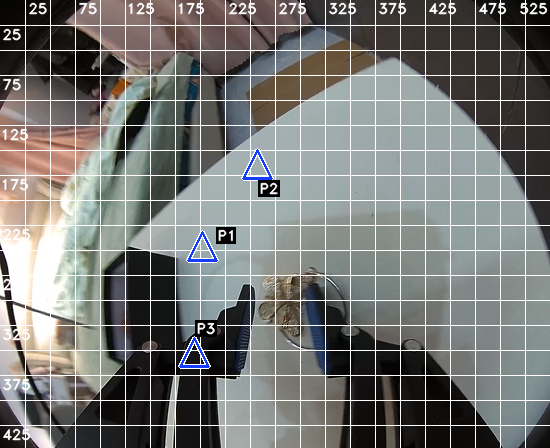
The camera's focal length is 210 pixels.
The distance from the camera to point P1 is 19.1 centimetres.
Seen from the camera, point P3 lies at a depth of 6.6 centimetres.
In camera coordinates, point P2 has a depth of 17.6 centimetres.
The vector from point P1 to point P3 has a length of 13.5 centimetres.
